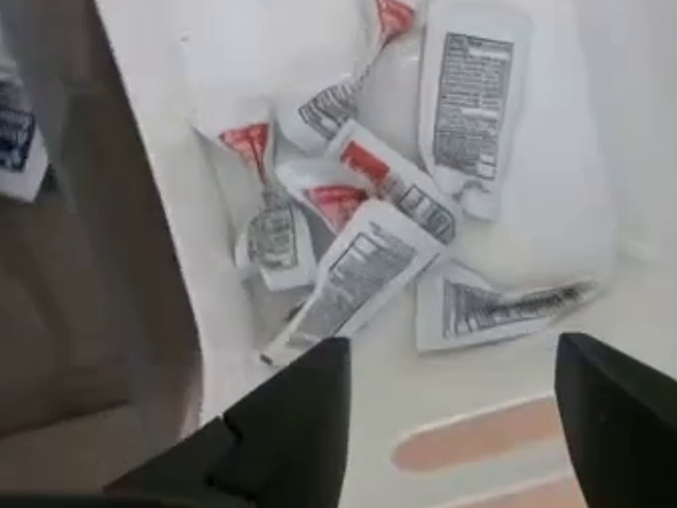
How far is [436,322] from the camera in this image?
0.212m

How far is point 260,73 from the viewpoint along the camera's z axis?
0.662ft

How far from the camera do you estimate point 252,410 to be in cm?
7.6

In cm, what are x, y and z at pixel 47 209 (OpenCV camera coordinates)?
(-9.1, -1.4, 21.0)

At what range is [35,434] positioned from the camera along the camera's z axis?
0.736 feet

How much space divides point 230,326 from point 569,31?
14.1cm

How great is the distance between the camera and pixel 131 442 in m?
0.224

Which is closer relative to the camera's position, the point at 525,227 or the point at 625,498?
the point at 625,498

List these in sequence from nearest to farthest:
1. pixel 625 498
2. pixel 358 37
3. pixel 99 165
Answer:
1. pixel 625 498
2. pixel 99 165
3. pixel 358 37

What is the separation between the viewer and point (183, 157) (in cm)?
20.0

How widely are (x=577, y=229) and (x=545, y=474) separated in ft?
0.299

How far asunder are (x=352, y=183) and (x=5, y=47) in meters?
0.104

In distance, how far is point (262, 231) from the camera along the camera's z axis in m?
0.204

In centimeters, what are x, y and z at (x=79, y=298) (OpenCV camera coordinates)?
(-8.3, 1.4, 21.5)

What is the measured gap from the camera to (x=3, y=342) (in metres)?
0.219

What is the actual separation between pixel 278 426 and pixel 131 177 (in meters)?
0.099

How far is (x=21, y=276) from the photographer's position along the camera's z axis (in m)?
0.214

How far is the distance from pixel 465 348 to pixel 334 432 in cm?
13.4

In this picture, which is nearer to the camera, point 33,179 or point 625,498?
point 625,498

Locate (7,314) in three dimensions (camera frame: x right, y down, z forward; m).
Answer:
(-0.106, 0.019, 0.217)

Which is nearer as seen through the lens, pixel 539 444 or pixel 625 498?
pixel 625 498

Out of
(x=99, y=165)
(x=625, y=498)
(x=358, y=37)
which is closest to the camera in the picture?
(x=625, y=498)

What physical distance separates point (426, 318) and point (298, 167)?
6.4 cm
